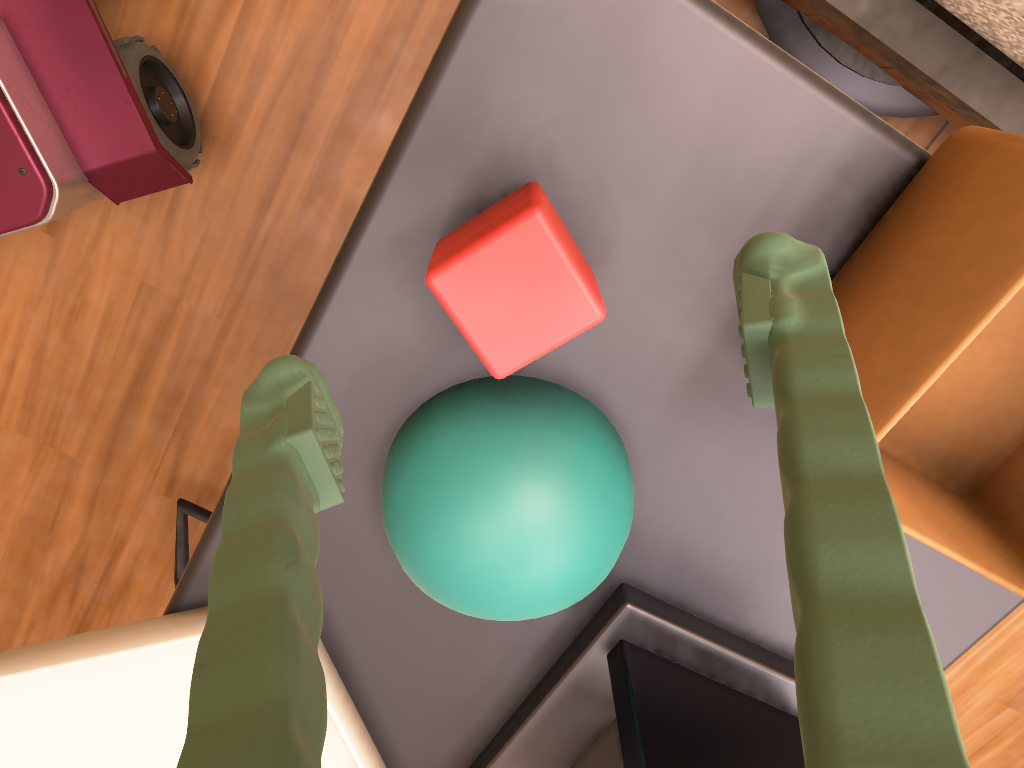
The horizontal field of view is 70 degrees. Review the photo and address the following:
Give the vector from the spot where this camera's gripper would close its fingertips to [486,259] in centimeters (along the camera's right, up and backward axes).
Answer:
(-1.3, 3.3, -7.9)

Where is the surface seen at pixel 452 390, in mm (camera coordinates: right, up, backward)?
(-27, -3, -325)

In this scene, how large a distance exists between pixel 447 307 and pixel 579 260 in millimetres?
52

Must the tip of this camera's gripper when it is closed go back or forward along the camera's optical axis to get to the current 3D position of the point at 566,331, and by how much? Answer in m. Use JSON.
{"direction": "forward", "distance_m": 0.091}

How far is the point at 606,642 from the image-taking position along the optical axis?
0.374m

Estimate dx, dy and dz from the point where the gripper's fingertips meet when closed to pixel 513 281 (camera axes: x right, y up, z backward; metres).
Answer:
(-0.003, 0.026, -0.083)

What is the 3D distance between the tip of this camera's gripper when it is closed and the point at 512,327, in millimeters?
91

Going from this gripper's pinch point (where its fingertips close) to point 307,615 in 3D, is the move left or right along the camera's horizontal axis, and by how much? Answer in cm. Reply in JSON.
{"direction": "left", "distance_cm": 3.3}

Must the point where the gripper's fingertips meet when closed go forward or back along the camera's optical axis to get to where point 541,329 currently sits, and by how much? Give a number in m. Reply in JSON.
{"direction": "forward", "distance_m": 0.091}

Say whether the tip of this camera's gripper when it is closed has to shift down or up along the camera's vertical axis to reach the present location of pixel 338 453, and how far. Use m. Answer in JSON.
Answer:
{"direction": "down", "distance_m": 0.025}

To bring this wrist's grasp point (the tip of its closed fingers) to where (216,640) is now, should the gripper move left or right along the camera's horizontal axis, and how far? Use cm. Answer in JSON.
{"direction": "left", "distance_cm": 4.1}

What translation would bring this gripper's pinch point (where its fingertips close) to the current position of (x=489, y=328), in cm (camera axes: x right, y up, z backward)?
(-1.2, 1.0, -9.0)

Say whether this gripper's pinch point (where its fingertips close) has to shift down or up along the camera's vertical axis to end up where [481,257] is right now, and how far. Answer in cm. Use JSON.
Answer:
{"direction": "up", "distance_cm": 3.4}

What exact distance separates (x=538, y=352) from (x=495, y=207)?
6.1 centimetres

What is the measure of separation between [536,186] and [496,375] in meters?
0.074

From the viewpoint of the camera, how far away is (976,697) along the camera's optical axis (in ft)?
4.972

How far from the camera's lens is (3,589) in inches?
54.54

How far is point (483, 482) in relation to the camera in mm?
292

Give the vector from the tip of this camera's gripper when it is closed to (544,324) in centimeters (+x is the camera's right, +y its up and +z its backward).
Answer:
(0.8, 1.1, -9.0)

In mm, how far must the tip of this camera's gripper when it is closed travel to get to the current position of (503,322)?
90
